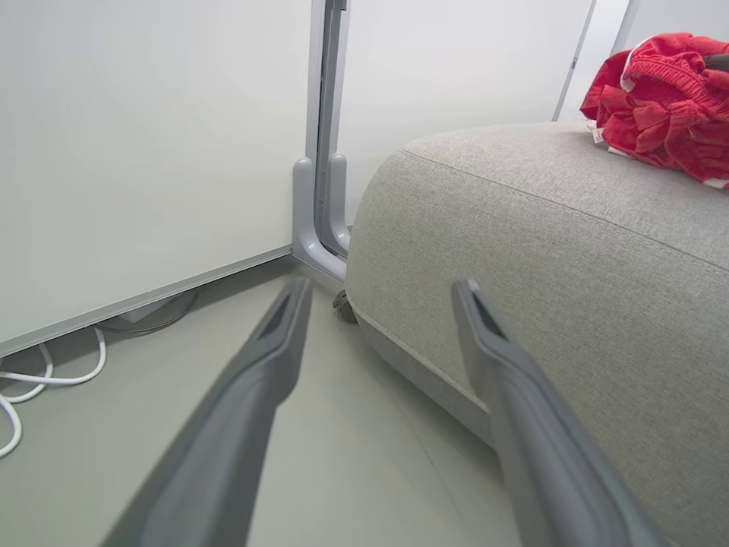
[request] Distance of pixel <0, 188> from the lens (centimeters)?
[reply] 38cm
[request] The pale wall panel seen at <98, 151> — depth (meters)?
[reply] 0.42m
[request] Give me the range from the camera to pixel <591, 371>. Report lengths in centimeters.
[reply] 28cm
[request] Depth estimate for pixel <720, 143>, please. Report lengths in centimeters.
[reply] 27cm
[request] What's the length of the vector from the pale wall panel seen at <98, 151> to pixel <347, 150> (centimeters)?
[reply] 40cm
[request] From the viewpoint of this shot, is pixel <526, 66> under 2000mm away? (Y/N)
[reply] Y
